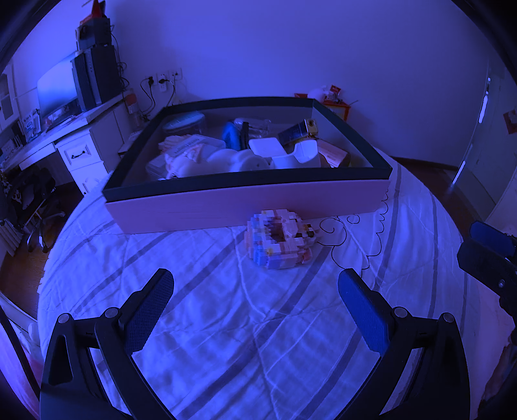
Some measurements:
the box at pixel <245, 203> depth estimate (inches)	6.6
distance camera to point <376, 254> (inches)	6.3
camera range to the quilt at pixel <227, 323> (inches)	4.9
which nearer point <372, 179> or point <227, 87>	point <372, 179>
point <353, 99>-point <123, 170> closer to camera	point <123, 170>
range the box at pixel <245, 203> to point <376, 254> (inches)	5.2
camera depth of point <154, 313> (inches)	3.1
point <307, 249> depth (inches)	6.0
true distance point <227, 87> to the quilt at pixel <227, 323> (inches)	52.3
